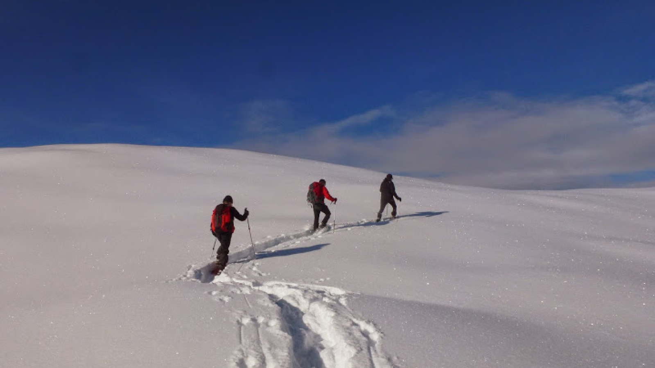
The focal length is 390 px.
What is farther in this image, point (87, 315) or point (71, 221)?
point (71, 221)

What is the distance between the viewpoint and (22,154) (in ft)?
67.6

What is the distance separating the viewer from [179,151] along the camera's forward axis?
1104 inches

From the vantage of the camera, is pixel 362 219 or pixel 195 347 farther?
pixel 362 219

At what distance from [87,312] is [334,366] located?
11.2ft

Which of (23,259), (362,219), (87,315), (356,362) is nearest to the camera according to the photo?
(356,362)

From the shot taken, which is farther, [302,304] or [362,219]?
[362,219]

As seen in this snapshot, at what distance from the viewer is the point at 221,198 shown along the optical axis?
16500 mm

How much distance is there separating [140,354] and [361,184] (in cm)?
1752

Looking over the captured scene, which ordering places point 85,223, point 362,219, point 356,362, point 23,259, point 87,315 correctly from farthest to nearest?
1. point 362,219
2. point 85,223
3. point 23,259
4. point 87,315
5. point 356,362

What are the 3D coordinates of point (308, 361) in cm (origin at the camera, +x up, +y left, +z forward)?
(-197, 22, 437)

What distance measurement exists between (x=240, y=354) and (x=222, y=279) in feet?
10.0

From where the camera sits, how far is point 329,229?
12195mm

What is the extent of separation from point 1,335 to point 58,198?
35.8 ft

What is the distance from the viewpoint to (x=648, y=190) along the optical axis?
27.0 m

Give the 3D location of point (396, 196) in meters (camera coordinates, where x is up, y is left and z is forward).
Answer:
(-0.45, -2.42, 13.73)

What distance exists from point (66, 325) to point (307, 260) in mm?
4516

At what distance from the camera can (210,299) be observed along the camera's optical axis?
5602mm

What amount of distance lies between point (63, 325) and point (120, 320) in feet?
2.26

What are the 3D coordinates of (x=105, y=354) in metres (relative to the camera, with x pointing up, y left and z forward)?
(-1.80, 2.35, 4.16)

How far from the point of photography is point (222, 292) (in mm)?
6035

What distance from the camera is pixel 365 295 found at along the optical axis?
20.5 feet

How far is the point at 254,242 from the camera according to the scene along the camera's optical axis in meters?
10.3
